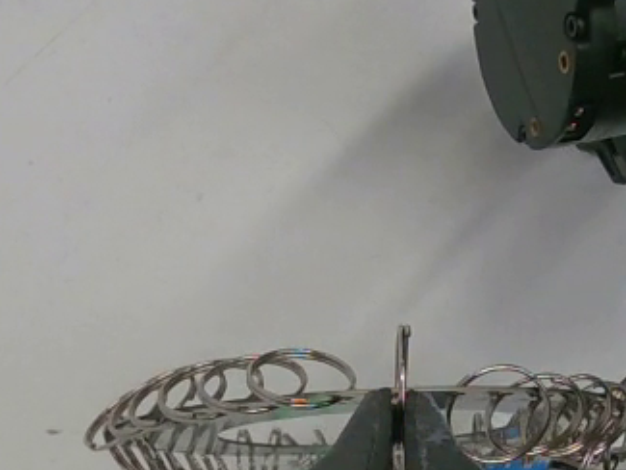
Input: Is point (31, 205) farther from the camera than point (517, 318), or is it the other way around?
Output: Point (31, 205).
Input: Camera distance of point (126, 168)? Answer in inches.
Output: Roughly 16.3 in.
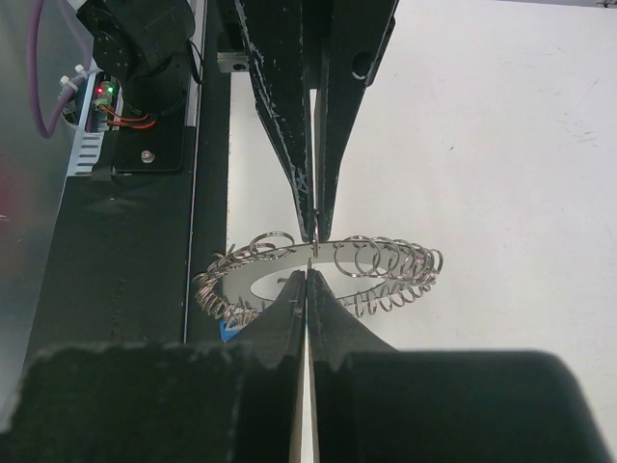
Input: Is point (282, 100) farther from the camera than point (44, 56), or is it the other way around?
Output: Point (44, 56).
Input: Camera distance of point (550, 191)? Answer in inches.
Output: Roughly 17.8 in.
